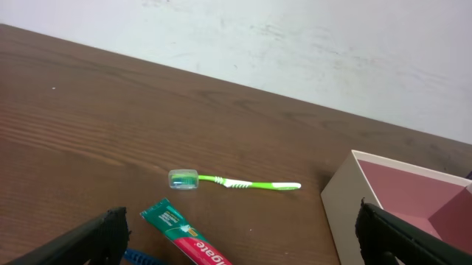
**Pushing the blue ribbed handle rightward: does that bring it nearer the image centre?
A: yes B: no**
A

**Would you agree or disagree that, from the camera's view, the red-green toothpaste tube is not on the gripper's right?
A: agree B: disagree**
A

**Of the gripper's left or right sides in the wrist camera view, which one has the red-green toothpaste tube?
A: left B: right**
A

